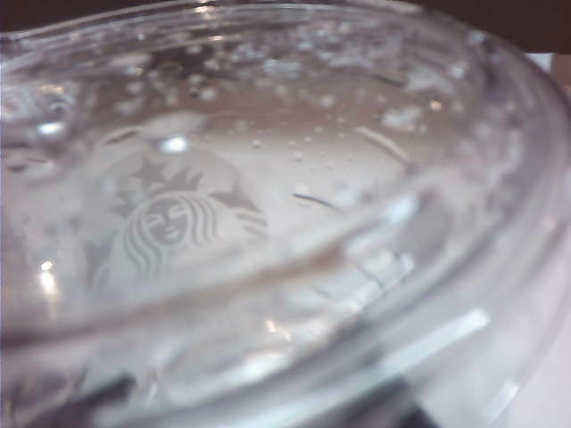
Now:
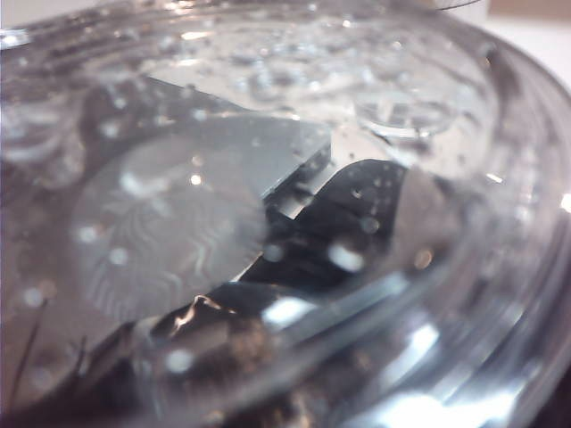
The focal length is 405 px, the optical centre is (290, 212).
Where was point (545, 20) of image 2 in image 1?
[268, 137]
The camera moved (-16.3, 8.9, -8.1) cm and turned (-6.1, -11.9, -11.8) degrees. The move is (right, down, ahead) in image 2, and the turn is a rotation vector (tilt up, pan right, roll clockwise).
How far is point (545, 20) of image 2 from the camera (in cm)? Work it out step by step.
Match in image 1: (268, 137)
Lens distortion: small
Corrected for the turn = (268, 137) rotated by (6.1, 11.9, 11.8) degrees = (374, 96)
Parallax in x = 374 - 545 = -171 px
Pixels from centre = 374 - 290 = 84 px
Depth = (focal length * move right - pixels from centre * move ahead) / parallax = (405 * (-16.3) - 84 * (-8.1)) / (-171) = (-6601.5 - (-680.4)) / (-171) = -5921.1 / (-171) = 34.6 cm
